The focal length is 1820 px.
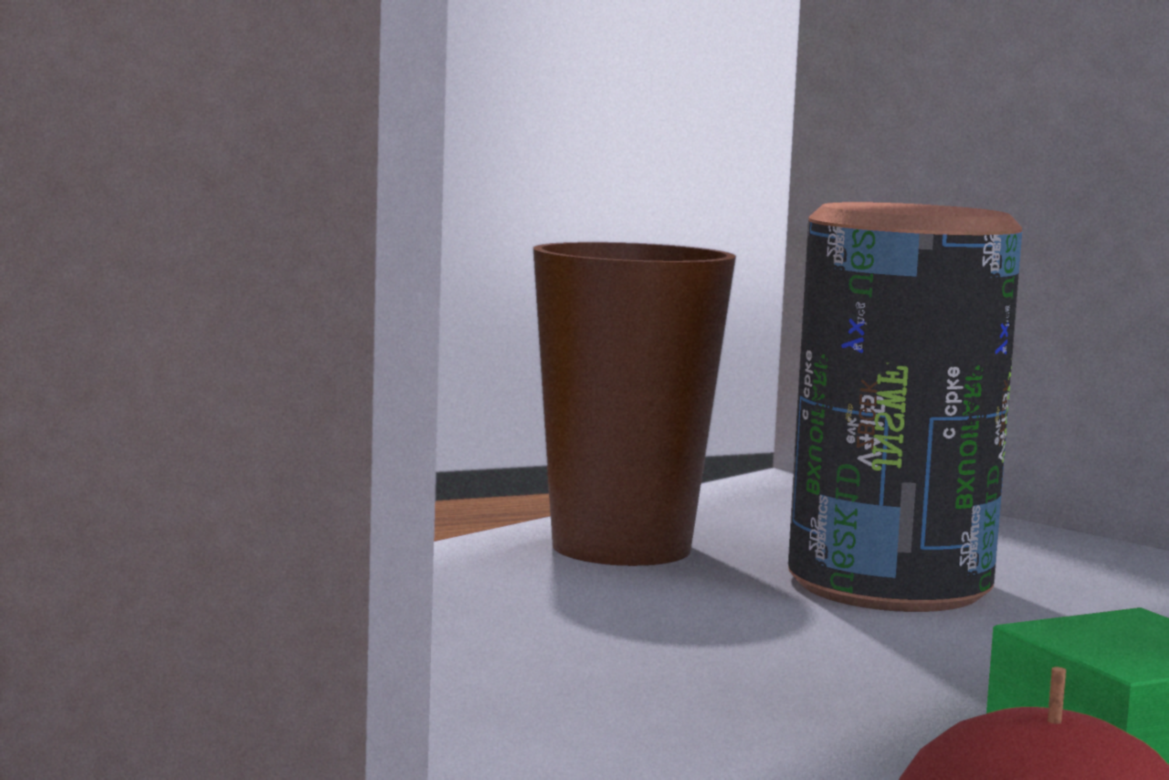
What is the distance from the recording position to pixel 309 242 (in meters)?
0.29

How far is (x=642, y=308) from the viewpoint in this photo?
1.900 ft

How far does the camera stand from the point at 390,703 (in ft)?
0.97

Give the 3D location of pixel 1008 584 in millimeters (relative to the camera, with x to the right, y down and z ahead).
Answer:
(140, 64, 599)

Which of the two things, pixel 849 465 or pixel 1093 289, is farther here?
pixel 1093 289

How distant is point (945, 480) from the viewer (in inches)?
21.73

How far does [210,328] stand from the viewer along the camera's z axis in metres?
0.31

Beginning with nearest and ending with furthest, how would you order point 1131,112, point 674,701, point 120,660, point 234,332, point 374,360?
1. point 374,360
2. point 234,332
3. point 120,660
4. point 674,701
5. point 1131,112

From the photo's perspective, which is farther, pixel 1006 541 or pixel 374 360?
pixel 1006 541

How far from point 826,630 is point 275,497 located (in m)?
0.27

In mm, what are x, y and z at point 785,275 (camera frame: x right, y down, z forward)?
(83, -47, 753)

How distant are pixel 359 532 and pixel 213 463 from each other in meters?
0.04

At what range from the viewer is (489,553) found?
61.1 centimetres

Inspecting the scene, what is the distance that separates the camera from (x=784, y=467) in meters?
0.76

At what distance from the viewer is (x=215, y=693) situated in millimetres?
320

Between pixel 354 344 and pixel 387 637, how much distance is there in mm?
48

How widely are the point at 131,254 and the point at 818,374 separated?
0.28 m
